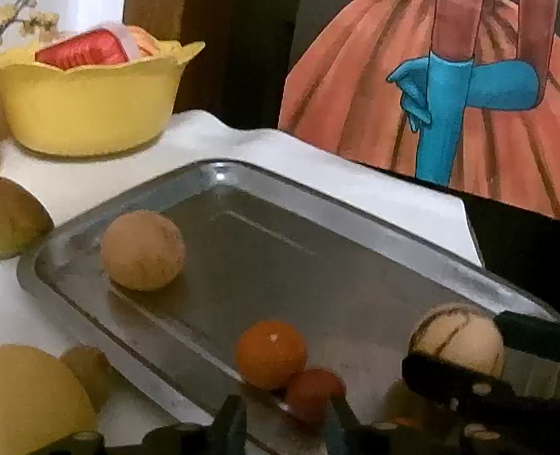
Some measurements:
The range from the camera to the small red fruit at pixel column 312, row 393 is 18.8 centimeters.
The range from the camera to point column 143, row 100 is 39.2 centimeters.
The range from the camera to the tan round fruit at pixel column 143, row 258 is 24.1 centimeters.
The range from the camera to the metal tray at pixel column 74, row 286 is 25.2 centimeters.
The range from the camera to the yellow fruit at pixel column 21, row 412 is 12.2 centimeters.
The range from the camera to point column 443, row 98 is 71.3 centimeters.
